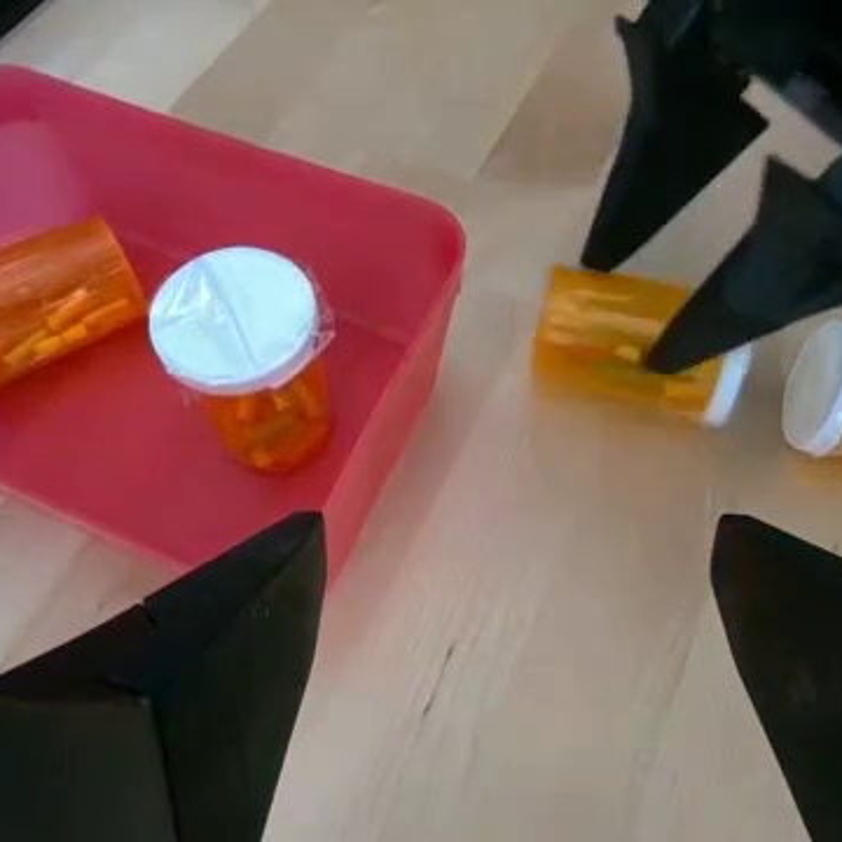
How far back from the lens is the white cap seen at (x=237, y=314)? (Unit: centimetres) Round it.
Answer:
20 centimetres
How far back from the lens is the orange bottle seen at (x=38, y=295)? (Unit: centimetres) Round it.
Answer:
25 centimetres
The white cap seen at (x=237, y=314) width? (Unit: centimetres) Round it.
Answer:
5 centimetres
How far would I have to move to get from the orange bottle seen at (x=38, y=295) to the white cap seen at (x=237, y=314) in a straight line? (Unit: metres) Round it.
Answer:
0.09 metres
